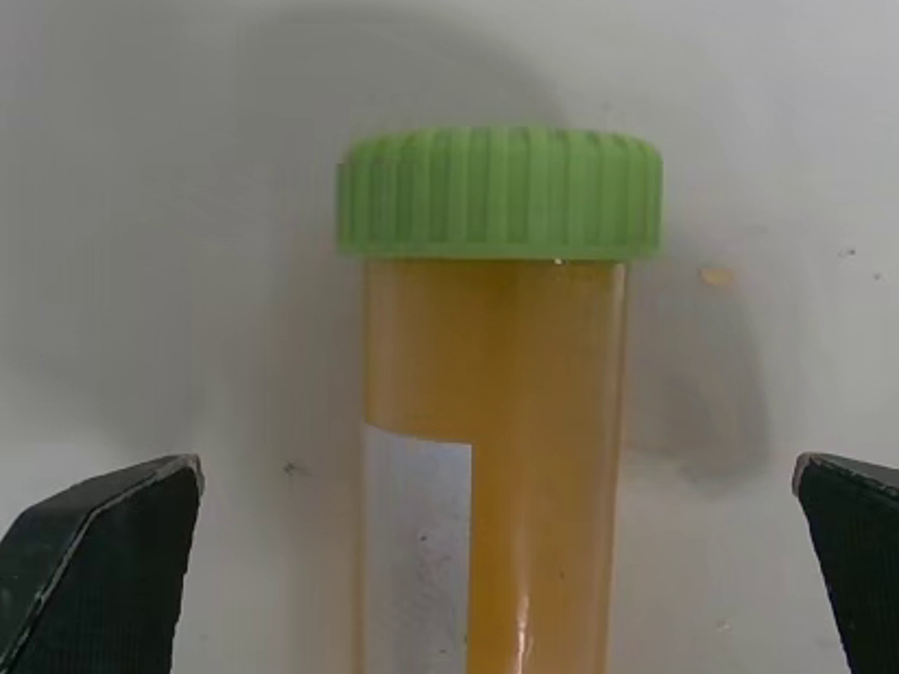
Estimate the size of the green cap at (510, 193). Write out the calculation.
Real size ≈ 3.4 cm
Edges: (339, 191), (659, 195)
Size in pixels = √((659 - 339)² + (195 - 191)²) = 320 px
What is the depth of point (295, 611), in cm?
11.4
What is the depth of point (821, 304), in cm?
10.6
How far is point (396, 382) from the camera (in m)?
0.09
